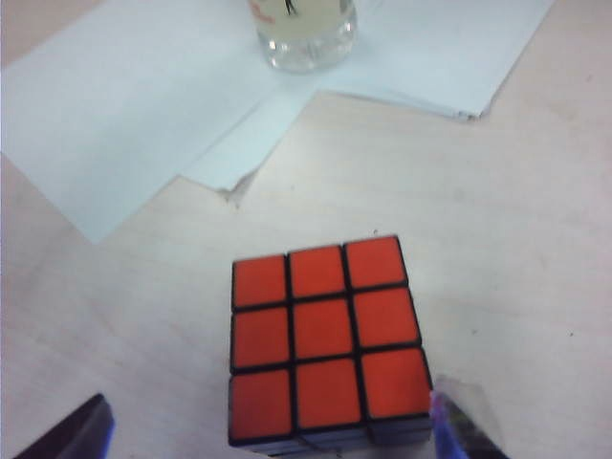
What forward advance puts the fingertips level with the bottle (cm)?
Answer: 22 centimetres.
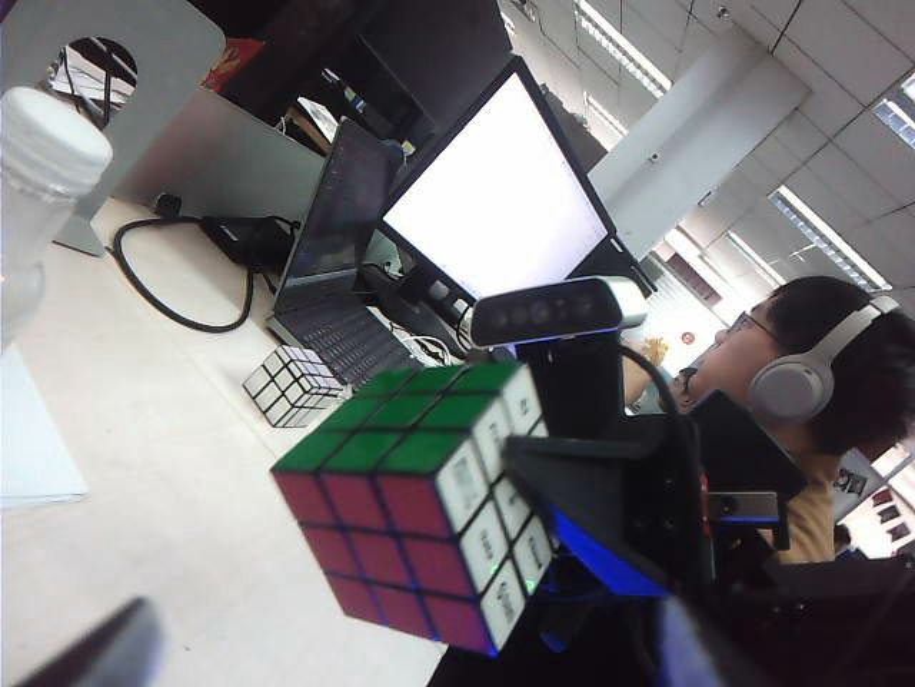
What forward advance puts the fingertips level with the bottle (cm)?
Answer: 18 centimetres.
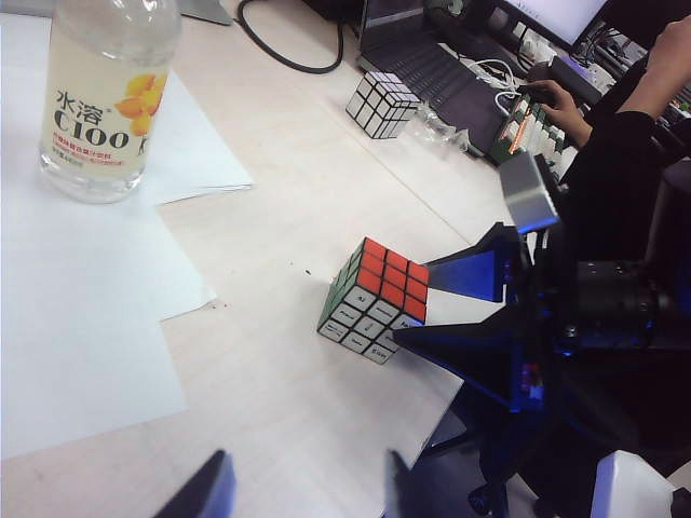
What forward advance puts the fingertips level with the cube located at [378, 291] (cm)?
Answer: 21 centimetres.
